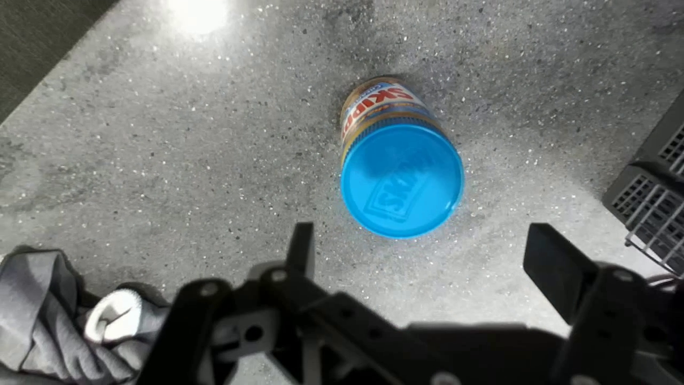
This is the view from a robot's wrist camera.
(1) what depth is the lid at pixel (402, 182) at
Report lengths in millimeters.
Solution: 229 millimeters
(2) quick q: the spot at (609, 344) under 41 millimeters from the cam? Return a boolean.
Solution: false
(3) Compute the depth of the spot at (232, 74) in camera coordinates. Report lengths in millimeters.
Solution: 327 millimeters
(4) Depth reading at the spot at (430, 64)? Report lengths in millimeters.
Solution: 333 millimeters
(5) From where this photo was taken, how far away is the spot at (412, 309)? Report lengths in millimeters.
Solution: 463 millimeters
(6) Depth to the spot at (240, 175), please. Report lengths in millimeters.
Solution: 371 millimeters
(7) From where this photo was taken, how far away is the spot at (392, 100)? Report lengths in millimeters.
Solution: 269 millimeters
(8) Along the viewing direction, how far away is the spot at (557, 74)? Report lengths in millimeters.
Solution: 342 millimeters
